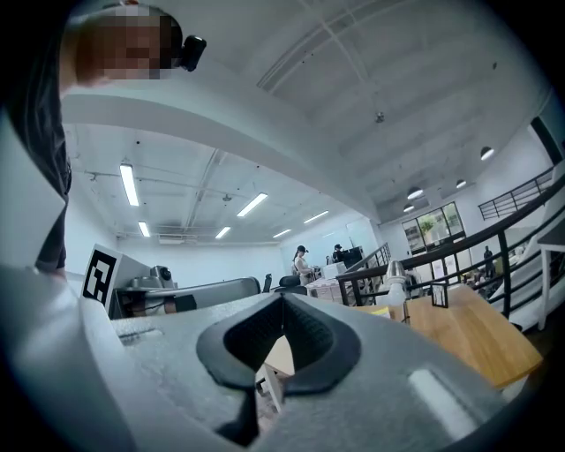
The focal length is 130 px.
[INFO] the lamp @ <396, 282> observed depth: 1.0 ft
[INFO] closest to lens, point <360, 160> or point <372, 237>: point <360, 160>
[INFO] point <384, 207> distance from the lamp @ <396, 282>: 23.7 ft
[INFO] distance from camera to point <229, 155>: 8.2 ft
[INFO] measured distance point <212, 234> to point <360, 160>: 20.3 ft
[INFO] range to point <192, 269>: 15.1 ft
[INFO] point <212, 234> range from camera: 17.6 ft
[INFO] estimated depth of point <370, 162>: 11.6 ft
